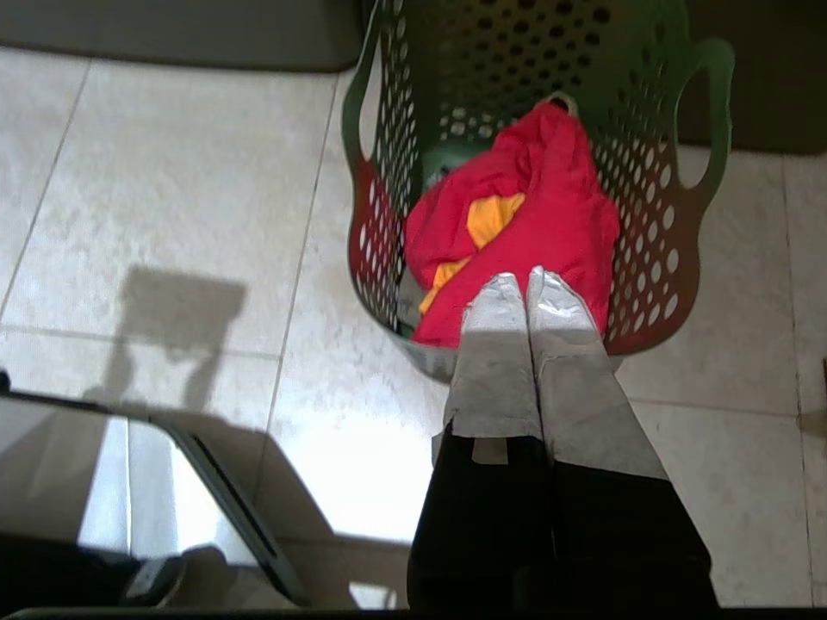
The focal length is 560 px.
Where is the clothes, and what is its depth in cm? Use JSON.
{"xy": [553, 207], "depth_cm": 58.3}
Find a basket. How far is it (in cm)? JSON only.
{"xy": [665, 223], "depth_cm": 49.7}
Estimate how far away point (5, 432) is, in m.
0.416
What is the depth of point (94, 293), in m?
0.703
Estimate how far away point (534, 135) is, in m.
0.679
